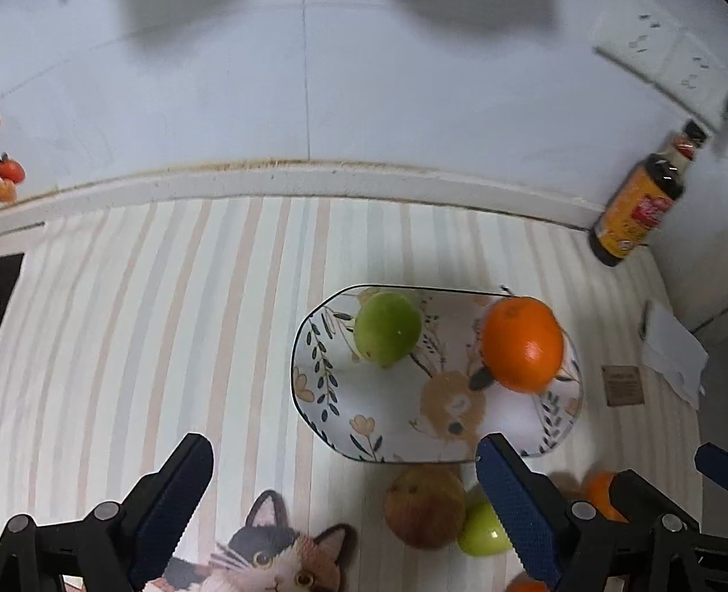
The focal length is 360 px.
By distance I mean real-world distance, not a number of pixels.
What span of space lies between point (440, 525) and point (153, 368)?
0.937 ft

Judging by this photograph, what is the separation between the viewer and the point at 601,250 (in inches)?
15.73

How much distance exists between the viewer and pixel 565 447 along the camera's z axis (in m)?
0.287

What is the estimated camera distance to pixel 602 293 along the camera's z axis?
0.385m

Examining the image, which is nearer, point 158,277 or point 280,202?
point 158,277

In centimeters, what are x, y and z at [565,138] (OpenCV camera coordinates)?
(22.7, -18.3, 32.6)

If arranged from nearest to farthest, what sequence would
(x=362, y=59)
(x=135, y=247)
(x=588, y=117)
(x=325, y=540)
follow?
(x=325, y=540) < (x=362, y=59) < (x=588, y=117) < (x=135, y=247)

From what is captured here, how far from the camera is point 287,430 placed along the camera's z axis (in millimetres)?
278

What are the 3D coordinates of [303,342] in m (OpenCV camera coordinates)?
(-0.051, 0.038, 0.292)

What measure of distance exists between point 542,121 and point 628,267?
26.2 cm

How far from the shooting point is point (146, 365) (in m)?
0.292

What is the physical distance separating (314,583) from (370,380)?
184mm

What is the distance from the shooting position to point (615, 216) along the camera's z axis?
362mm

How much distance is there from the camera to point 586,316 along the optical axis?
1.194 ft

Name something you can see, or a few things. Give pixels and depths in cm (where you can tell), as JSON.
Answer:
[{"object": "large orange", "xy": [522, 344], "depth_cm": 26.2}, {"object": "green fruit", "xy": [387, 326], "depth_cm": 27.2}, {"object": "brownish apple", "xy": [424, 506], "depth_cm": 20.6}, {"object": "green apple", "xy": [481, 530], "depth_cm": 21.0}, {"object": "dark sauce bottle", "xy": [638, 198]}, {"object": "floral plate", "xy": [317, 400], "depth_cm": 27.7}]

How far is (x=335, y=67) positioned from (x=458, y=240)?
0.228m

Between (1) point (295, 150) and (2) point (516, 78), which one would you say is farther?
(1) point (295, 150)

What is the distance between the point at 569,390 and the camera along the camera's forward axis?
0.294 m
